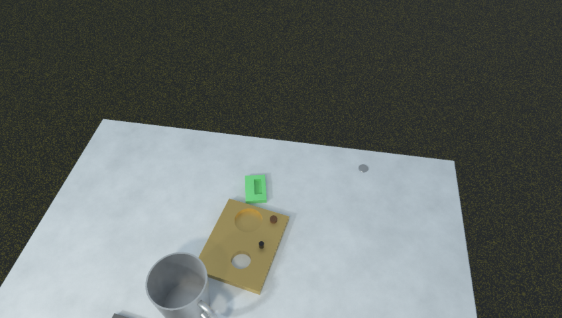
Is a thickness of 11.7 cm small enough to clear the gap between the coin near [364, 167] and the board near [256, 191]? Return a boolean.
true
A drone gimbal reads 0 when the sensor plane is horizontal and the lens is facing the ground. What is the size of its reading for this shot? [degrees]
about 40°
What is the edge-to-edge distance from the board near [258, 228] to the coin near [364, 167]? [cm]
about 18.8 cm
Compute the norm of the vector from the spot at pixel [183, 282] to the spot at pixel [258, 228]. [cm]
about 15.8 cm
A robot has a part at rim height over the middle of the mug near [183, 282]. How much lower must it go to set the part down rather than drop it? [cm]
about 9.0 cm
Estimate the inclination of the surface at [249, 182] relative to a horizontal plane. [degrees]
about 0°
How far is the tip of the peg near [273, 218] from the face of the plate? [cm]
about 0.6 cm
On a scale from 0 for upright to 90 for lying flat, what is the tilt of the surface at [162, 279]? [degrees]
about 4°
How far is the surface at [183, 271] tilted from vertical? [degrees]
about 4°
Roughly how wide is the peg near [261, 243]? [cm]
about 0.9 cm
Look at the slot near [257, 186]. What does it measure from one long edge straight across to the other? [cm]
about 1.5 cm
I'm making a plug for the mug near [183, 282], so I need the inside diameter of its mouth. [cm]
about 8.4 cm
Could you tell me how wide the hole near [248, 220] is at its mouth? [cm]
about 5.1 cm
